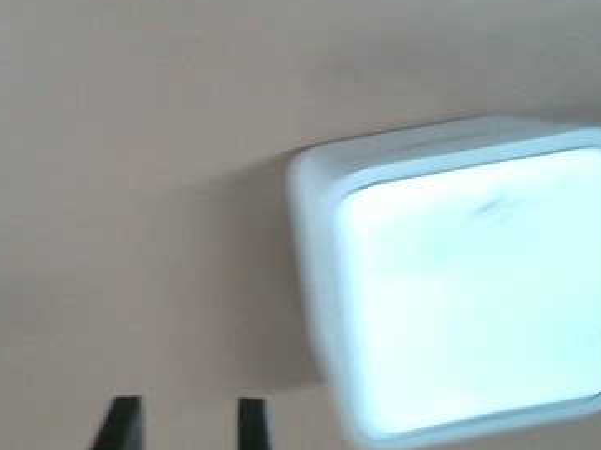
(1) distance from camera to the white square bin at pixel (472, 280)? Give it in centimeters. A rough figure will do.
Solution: 32 cm.
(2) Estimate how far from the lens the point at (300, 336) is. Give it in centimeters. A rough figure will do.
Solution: 44 cm.
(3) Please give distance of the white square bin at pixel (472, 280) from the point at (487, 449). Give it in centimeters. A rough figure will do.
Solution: 23 cm.
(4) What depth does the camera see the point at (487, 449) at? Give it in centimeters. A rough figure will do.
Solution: 49 cm.
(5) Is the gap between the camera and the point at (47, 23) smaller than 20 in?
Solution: Yes.
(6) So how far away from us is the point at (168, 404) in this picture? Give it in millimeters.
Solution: 434 mm.
